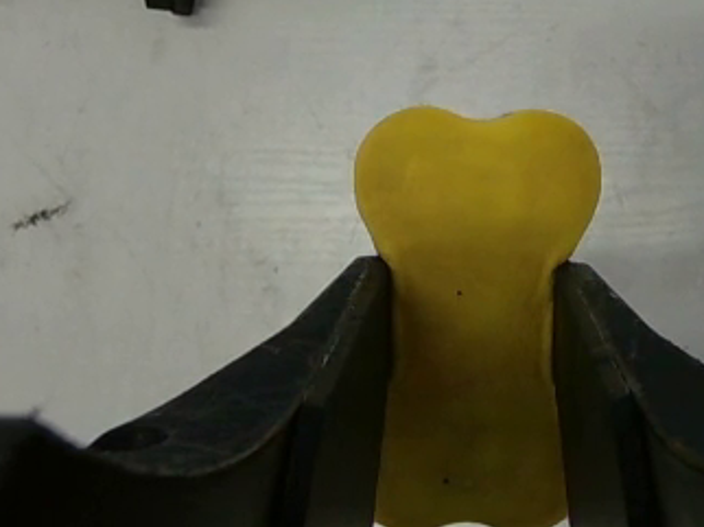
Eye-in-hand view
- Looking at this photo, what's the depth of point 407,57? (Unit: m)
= 0.326
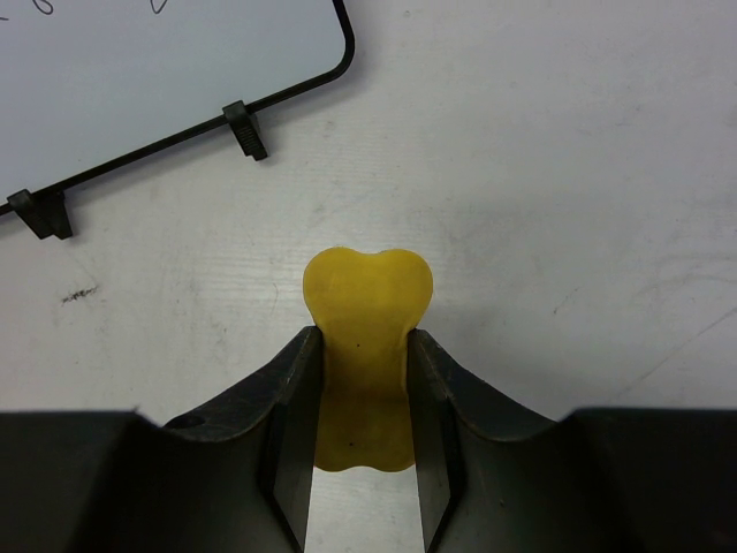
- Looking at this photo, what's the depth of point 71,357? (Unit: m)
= 0.300
